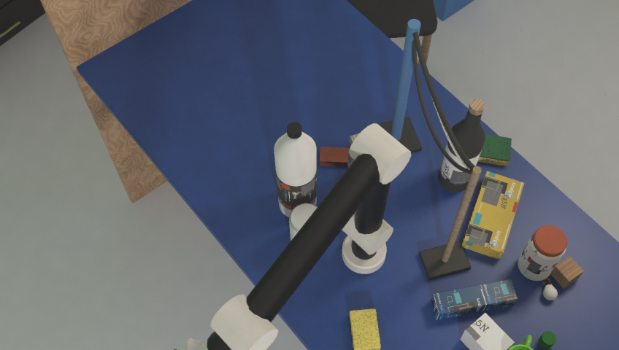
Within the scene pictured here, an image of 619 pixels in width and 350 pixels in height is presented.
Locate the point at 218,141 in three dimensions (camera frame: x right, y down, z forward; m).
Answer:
(-0.223, -0.083, 1.855)

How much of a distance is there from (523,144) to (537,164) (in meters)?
0.094

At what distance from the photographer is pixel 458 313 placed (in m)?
1.609

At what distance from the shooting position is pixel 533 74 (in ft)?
9.469

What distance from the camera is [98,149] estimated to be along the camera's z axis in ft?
8.954

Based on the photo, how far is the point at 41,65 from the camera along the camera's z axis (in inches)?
115.14

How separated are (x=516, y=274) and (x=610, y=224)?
105.3 centimetres

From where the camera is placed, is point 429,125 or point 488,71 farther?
point 488,71

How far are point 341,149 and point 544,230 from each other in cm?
50.9

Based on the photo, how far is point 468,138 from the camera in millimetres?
1599

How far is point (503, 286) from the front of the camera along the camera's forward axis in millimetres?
1617

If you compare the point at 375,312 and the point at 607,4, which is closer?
the point at 375,312

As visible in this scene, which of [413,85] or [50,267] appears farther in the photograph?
[50,267]

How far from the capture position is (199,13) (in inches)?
81.28

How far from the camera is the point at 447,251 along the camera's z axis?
1.623 meters

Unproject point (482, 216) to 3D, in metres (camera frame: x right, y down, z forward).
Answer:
(0.390, 0.094, 1.702)

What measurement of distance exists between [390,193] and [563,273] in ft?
1.379
